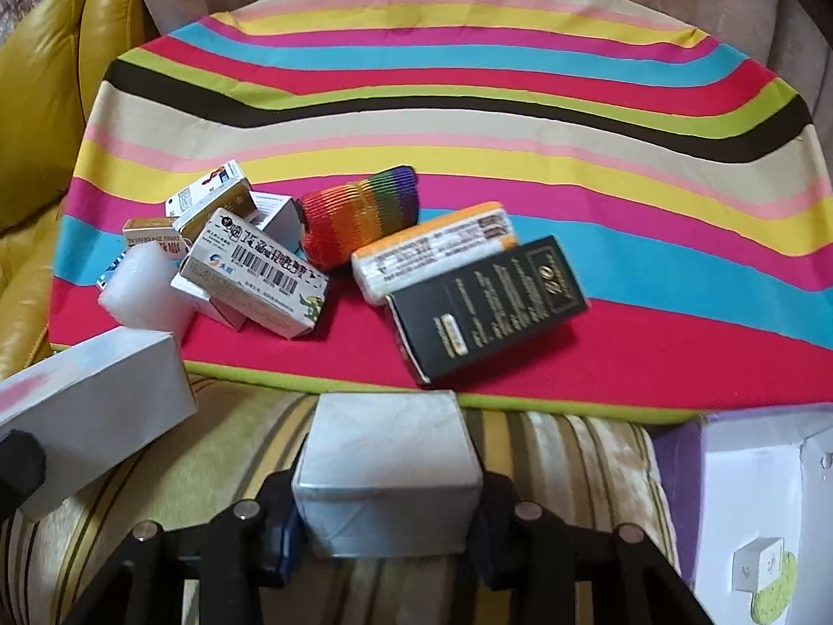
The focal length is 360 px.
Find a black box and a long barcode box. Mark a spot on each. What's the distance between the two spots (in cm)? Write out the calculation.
Black box: at (466, 314), depth ≈ 13.7 cm
Long barcode box: at (244, 270), depth ≈ 15.3 cm
Offset across the image ≈ 10.0 cm
Depth offset = 15.3 − 13.7 = 1.6 cm
Distance = √(offset across the image² + depth offset²) = √(10.0² + 1.6²) = 10.1 cm
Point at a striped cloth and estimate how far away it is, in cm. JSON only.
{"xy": [623, 134], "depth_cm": 26.4}
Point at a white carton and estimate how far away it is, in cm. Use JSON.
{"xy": [388, 479], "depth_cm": 7.8}
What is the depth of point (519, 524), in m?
0.072
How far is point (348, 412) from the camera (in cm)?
9.9
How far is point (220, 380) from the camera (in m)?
0.180
